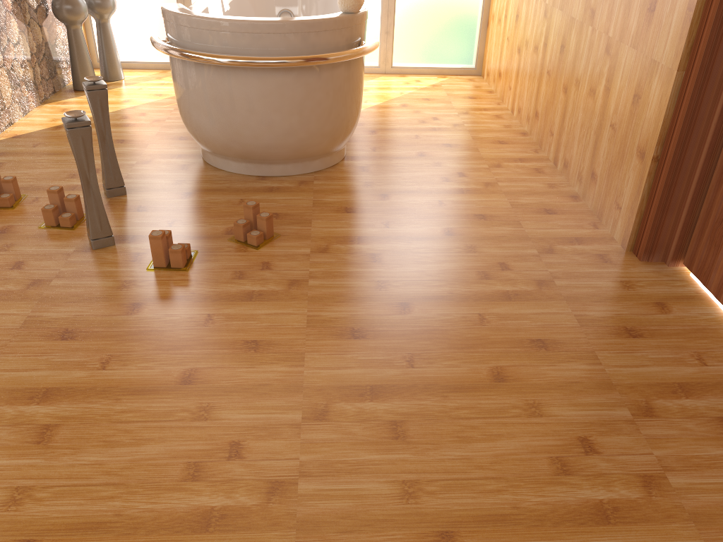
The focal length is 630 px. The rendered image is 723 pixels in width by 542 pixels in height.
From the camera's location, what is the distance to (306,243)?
7.56 feet

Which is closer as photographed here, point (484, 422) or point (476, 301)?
point (484, 422)

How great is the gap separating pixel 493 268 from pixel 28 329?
1486 mm

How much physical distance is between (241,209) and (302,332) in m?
0.87

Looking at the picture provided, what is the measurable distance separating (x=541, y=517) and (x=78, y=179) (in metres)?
2.34

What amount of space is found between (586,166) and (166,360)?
1.91 meters

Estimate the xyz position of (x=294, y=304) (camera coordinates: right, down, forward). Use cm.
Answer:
(-21, 11, 197)

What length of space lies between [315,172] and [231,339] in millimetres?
1272

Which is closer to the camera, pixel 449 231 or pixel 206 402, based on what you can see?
pixel 206 402

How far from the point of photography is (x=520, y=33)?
3.60 metres

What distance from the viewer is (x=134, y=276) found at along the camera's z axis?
2080mm

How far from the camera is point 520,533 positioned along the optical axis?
1285 mm

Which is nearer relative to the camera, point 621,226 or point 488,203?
point 621,226

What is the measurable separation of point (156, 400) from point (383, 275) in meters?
0.87

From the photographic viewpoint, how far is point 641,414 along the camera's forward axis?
159cm

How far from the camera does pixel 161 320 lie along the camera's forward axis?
1.87 meters

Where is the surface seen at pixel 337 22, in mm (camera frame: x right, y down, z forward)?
(-93, -974, 2457)

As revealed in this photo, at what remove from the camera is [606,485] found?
1.39 meters

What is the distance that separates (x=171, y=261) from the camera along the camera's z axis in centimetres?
212

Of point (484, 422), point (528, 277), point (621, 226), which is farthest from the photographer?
point (621, 226)

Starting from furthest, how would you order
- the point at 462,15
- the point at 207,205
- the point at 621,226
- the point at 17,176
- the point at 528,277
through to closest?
the point at 462,15, the point at 17,176, the point at 207,205, the point at 621,226, the point at 528,277

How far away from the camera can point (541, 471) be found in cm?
142

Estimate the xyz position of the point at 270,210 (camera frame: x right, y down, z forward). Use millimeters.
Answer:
(-367, -244, 2532)
